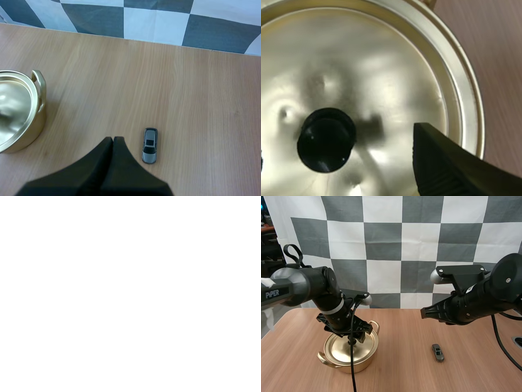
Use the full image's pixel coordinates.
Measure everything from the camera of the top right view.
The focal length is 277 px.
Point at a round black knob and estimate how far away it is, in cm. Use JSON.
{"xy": [326, 140], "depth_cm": 12.1}
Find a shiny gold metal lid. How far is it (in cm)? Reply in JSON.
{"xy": [346, 57], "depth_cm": 15.2}
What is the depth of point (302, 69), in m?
0.151
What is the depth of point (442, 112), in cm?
15.5
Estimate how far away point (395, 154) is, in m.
0.152
